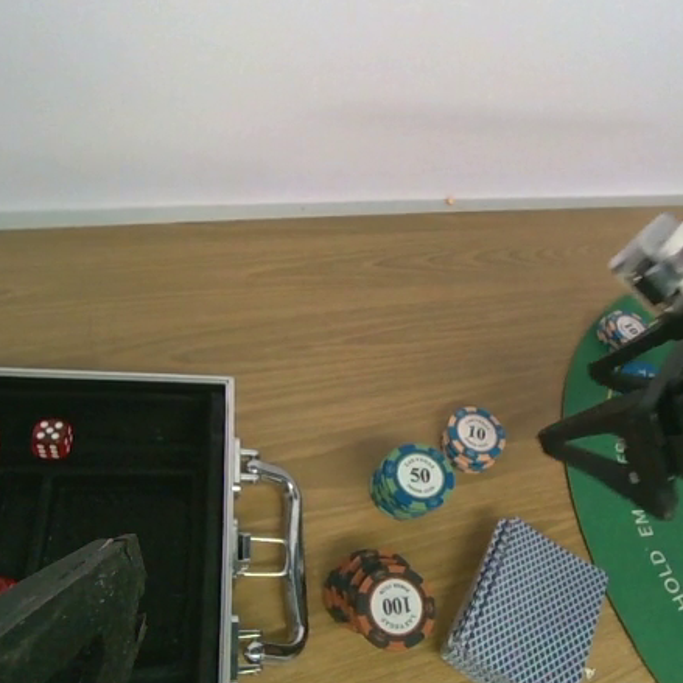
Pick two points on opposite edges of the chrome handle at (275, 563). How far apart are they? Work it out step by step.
Actual size ≈ 3.8 cm
Opposite edges: (234, 563), (304, 563)
Size in the image = 304 − 234 = 70 px
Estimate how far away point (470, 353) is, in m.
0.47
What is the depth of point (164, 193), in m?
0.48
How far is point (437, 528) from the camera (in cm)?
37.3
